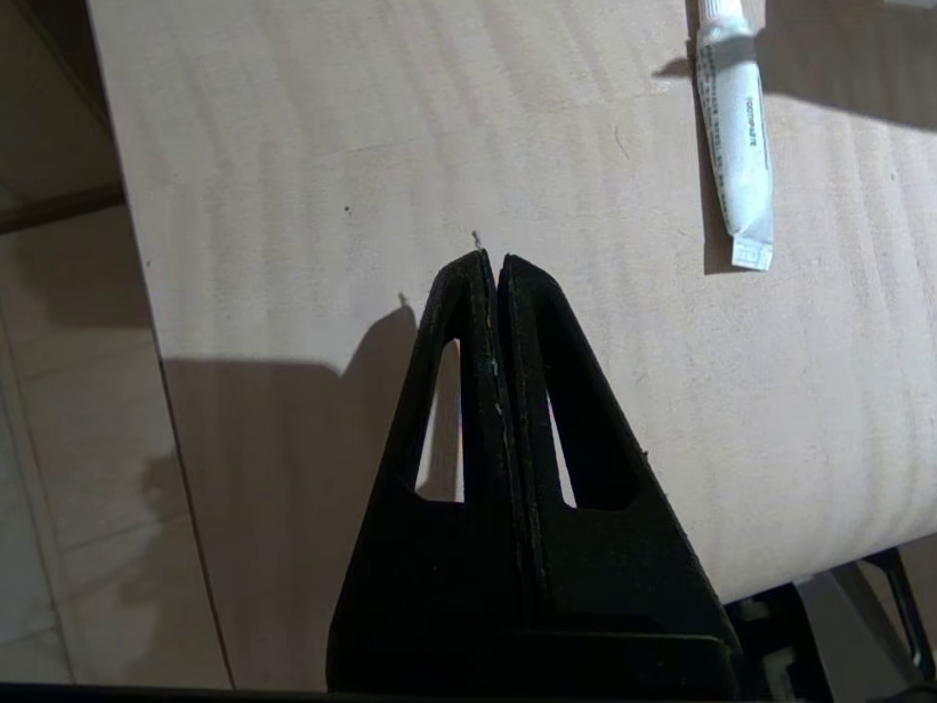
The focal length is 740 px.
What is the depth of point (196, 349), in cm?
16.0
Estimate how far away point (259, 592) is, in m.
0.155
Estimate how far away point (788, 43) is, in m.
0.194
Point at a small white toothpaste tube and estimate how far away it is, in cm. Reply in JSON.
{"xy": [734, 127], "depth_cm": 17.8}
